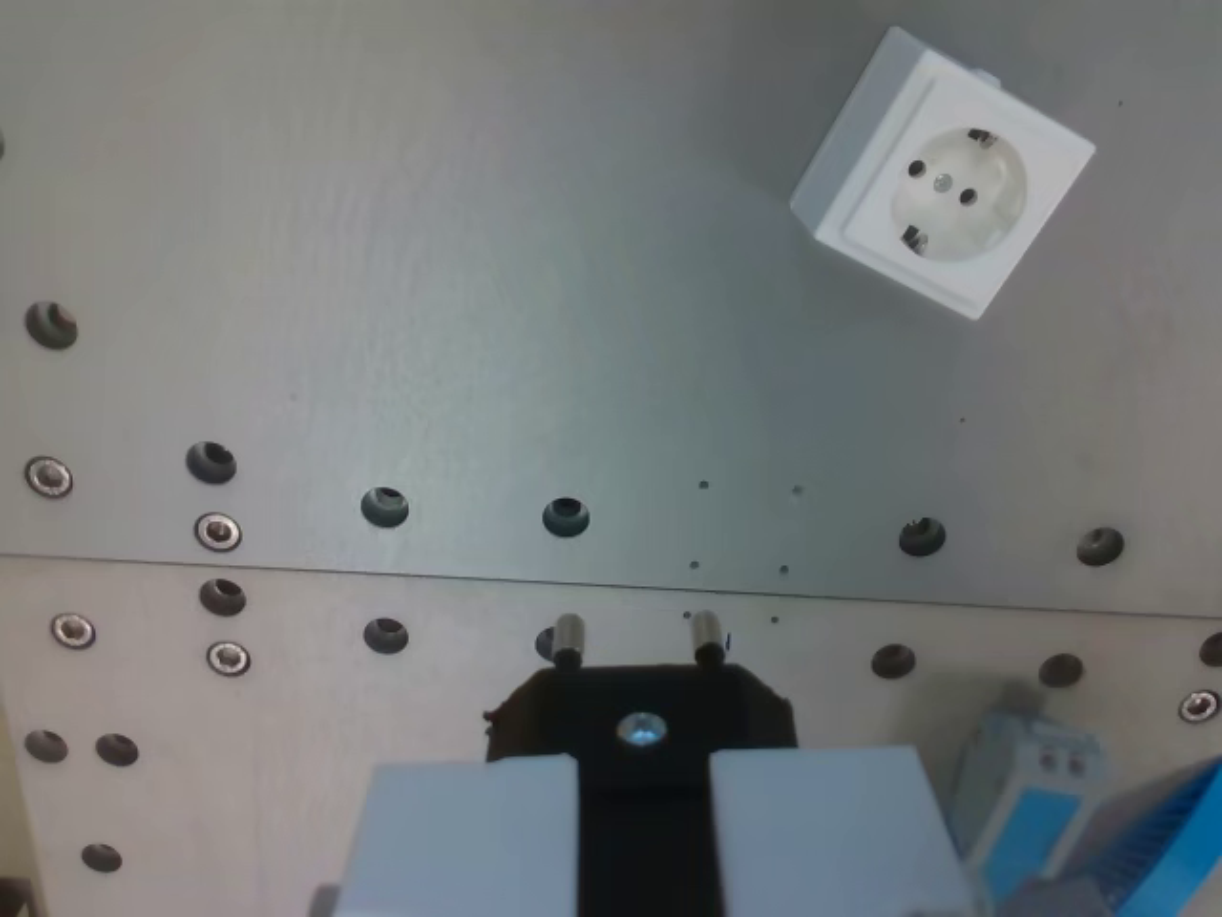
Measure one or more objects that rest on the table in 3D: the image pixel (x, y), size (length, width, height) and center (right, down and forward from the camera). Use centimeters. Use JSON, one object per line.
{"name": "white power socket", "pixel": [930, 176], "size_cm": [6.2, 6.0, 5.4], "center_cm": [9.9, -9.1, 36.4]}

